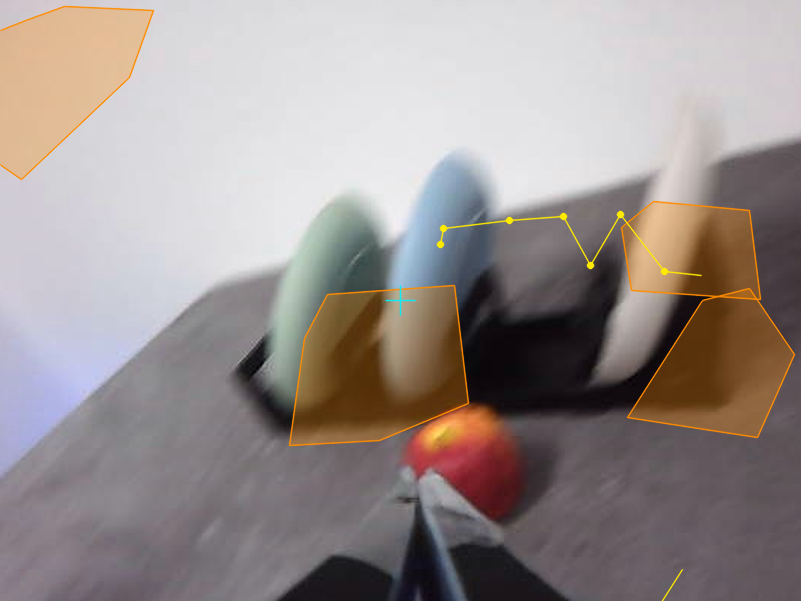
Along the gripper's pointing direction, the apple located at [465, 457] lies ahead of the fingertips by 24.5 cm.
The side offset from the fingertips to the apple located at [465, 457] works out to 2.8 cm to the right.
